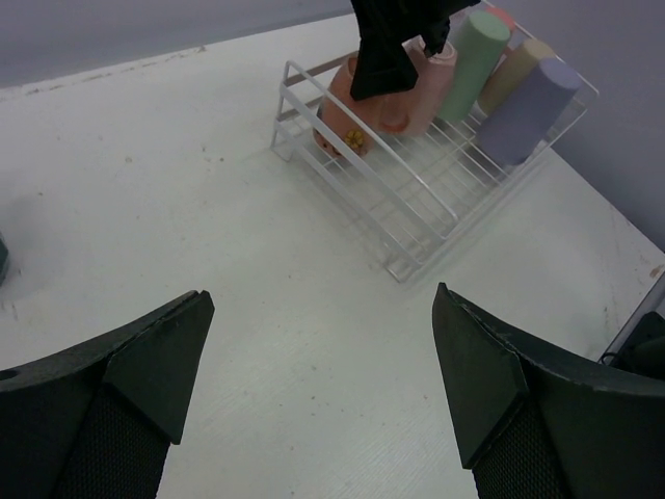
Say the depth of the spot at pixel (222, 146). [millimetres]
528
Depth-wise, which is further back, the spot at pixel (567, 409) or the spot at pixel (282, 293)?
spot at pixel (282, 293)
does the spot at pixel (86, 322) sit further than 600 mm away from the lens
Yes or no?
No
